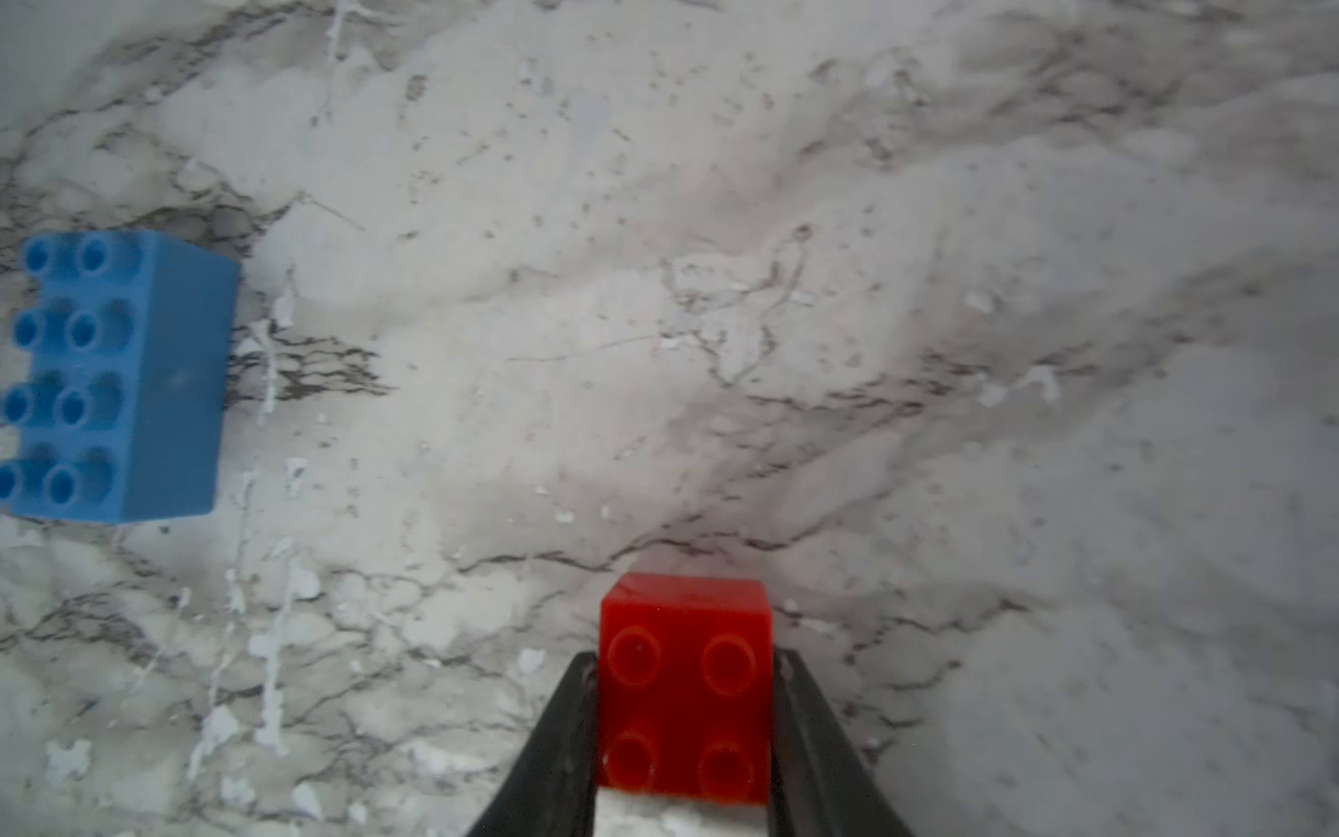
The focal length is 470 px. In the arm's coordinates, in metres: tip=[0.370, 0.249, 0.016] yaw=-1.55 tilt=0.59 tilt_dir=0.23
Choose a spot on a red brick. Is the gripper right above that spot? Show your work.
Red brick: at (686, 687)
Where the gripper would land: (675, 683)
Offset right in the picture: about 0.004 m
Offset up in the picture: about 0.005 m
Picture right, in the arm's axes = (cos(yaw), sin(yaw)) = (cos(-1.55), sin(-1.55)) = (0.021, -1.000)
Picture up, in the arm's axes = (-sin(yaw), cos(yaw)) = (1.000, 0.021)
Move = offset right * picture right + offset up * picture up = 0.004 * (0.021, -1.000) + 0.005 * (1.000, 0.021) = (0.005, -0.004) m
Goal = tip + move = (0.370, 0.249) + (0.005, -0.004) = (0.375, 0.245) m
Length of the move = sqrt(0.005^2 + (-0.004)^2) = 0.006 m
Lined up (within 0.02 m)? 0.006 < 0.02, so yes
